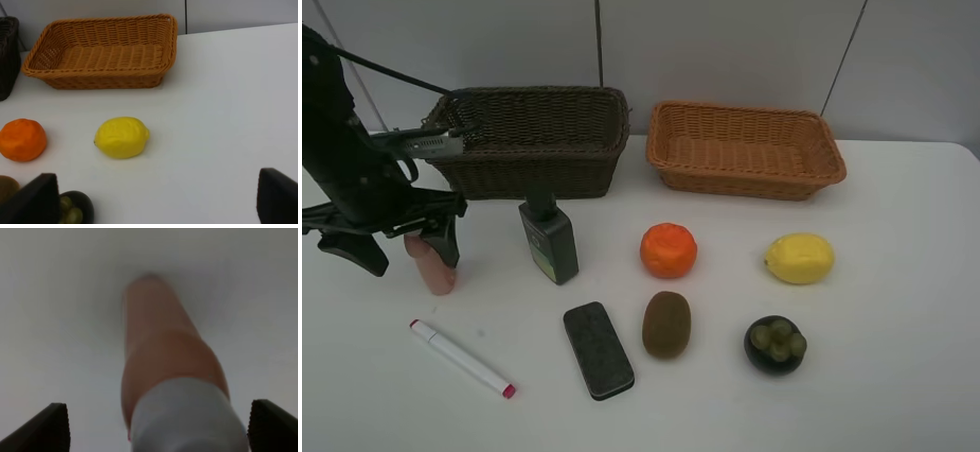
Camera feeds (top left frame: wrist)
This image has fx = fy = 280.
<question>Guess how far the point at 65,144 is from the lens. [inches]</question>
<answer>~19.2 inches</answer>
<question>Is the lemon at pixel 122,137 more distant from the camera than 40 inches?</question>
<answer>Nope</answer>
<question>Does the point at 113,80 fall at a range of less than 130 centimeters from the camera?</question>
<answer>Yep</answer>
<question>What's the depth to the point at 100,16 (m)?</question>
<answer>~0.689 meters</answer>
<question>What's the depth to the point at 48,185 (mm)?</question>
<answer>~108 millimeters</answer>
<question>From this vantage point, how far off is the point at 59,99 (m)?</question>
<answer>~0.566 meters</answer>
